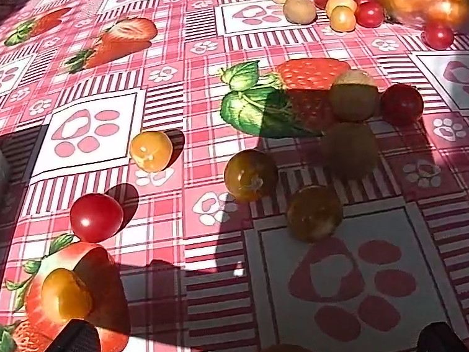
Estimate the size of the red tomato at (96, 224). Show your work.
True size ≈ 2.1 cm
Endpoints: (96, 193), (96, 243)
Apparent size = 243 - 193 = 50 px
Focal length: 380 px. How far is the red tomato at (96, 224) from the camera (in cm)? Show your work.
Distance = focal length * true size / apparent size = 380 * 2.1 / 50 = 16.0 cm
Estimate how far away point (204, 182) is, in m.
0.176
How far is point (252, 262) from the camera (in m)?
0.148
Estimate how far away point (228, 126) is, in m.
0.199
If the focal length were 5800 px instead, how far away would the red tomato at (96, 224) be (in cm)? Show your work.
Distance = focal length * true size / apparent size = 5800 * 2.1 / 50 = 243.6 cm
